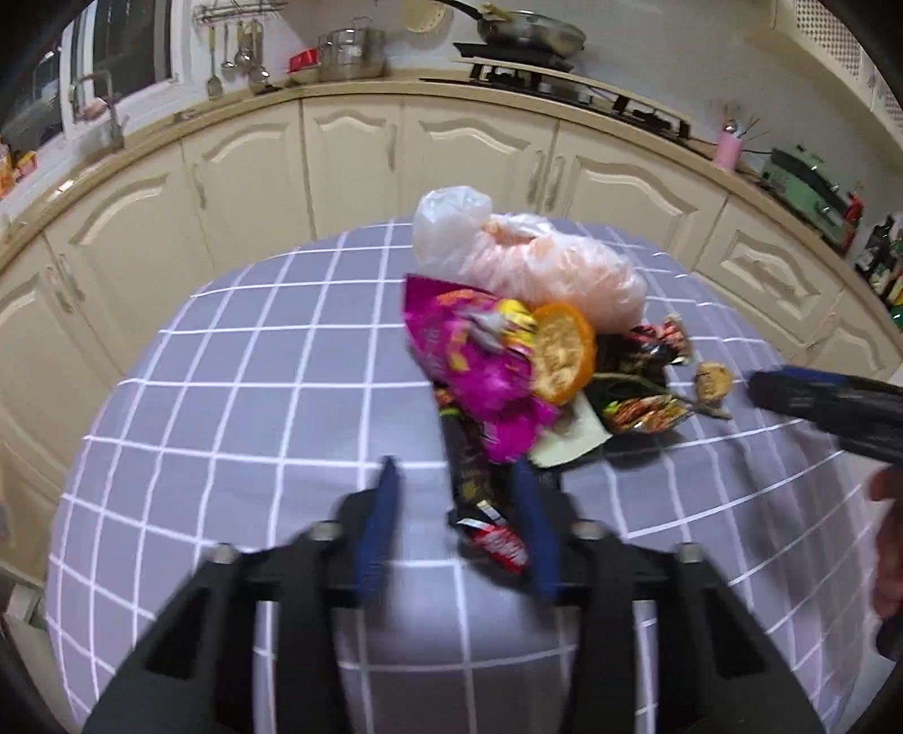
Disregarding distance from the camera, which is smaller: the orange peel or the pale pink plastic bag located at (524, 266)?

The orange peel

Using the wrist camera's axes, express the position of the pale pink plastic bag located at (524, 266) relative to the orange peel located at (565, 352) as left/right, up/down and forward/back distances. Use centimetres. No need to be exact.

Left 1 centimeter, up 4 centimeters, forward 2 centimeters

